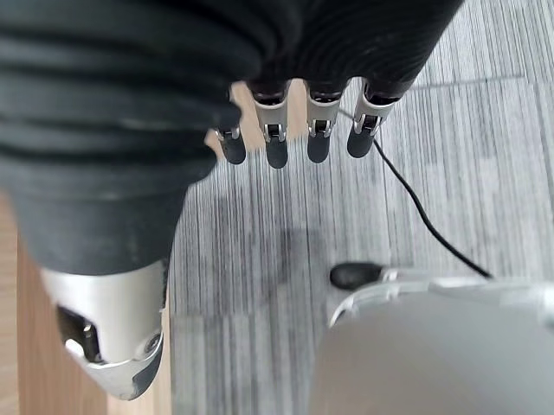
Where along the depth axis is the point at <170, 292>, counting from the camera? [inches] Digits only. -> 26.3
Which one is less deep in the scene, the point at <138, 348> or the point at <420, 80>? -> point at <138, 348>
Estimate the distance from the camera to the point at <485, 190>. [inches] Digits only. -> 22.4
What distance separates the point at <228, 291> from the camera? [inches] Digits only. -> 25.4
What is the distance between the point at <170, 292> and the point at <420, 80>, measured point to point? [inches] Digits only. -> 29.7
